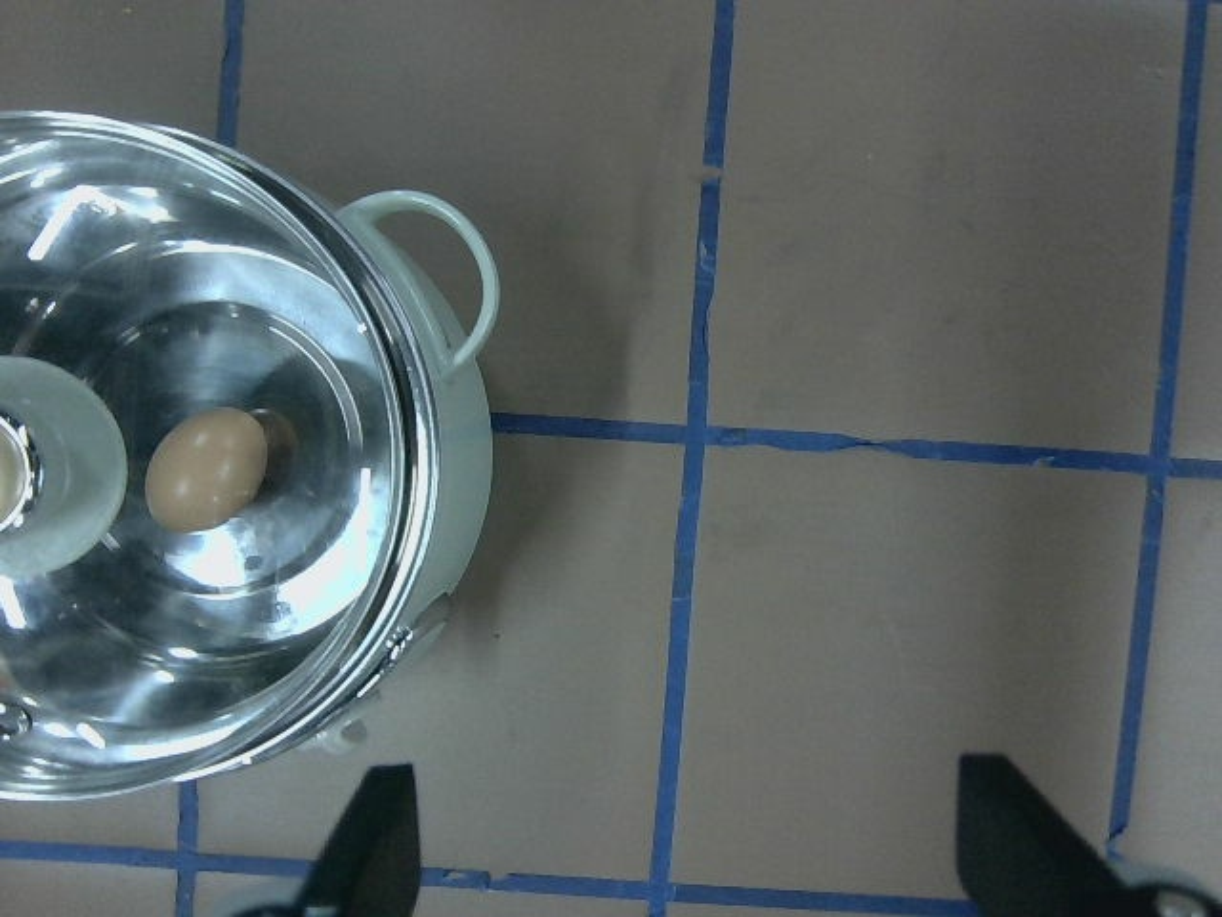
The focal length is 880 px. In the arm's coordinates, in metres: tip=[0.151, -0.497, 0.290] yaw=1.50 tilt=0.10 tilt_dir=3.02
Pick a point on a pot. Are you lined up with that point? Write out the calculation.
Pot: pixel (249, 438)
Where the gripper would land: (638, 579)
Gap right in the picture ≈ -0.164 m
Gap up in the picture ≈ 0.071 m
Picture right, in the arm's axes = (cos(yaw), sin(yaw)) = (cos(1.50), sin(1.50)) = (0.071, 0.997)
Picture up, in the arm's axes = (-sin(yaw), cos(yaw)) = (-0.997, 0.071)
Move = gap right * picture right + gap up * picture up = -0.164 * (0.071, 0.997) + 0.071 * (-0.997, 0.071) = (-0.082, -0.158) m
New position = tip + move = (0.151, -0.497) + (-0.082, -0.158) = (0.069, -0.655) m
Length of the move = sqrt((-0.082)^2 + (-0.158)^2) = 0.178 m
Lined up (within 0.02 m)? 0.178 >= 0.02, so no
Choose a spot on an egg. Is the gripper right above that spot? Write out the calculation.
Egg: pixel (210, 463)
Where the gripper would land: (638, 579)
Gap right in the picture ≈ -0.178 m
Gap up in the picture ≈ 0.061 m
Picture right, in the arm's axes = (cos(yaw), sin(yaw)) = (cos(1.50), sin(1.50)) = (0.071, 0.997)
Picture up, in the arm's axes = (-sin(yaw), cos(yaw)) = (-0.997, 0.071)
Move = gap right * picture right + gap up * picture up = -0.178 * (0.071, 0.997) + 0.061 * (-0.997, 0.071) = (-0.073, -0.173) m
New position = tip + move = (0.151, -0.497) + (-0.073, -0.173) = (0.078, -0.670) m
Length of the move = sqrt((-0.073)^2 + (-0.173)^2) = 0.188 m
Lined up (within 0.02 m)? 0.188 >= 0.02, so no
